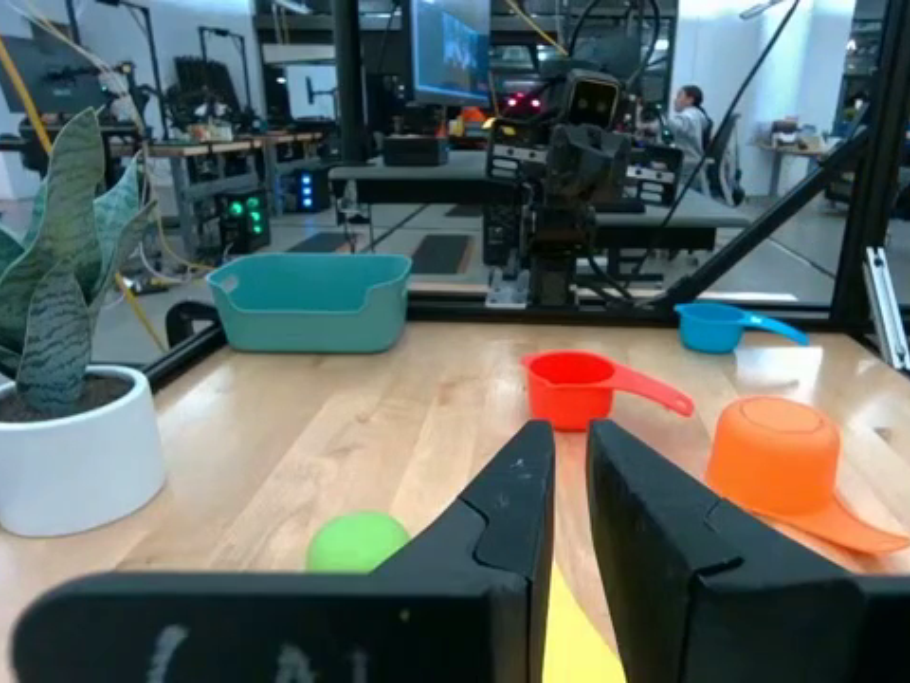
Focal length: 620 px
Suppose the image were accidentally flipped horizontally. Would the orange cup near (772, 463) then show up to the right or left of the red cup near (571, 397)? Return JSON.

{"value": "left"}

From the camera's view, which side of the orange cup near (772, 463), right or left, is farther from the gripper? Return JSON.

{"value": "right"}

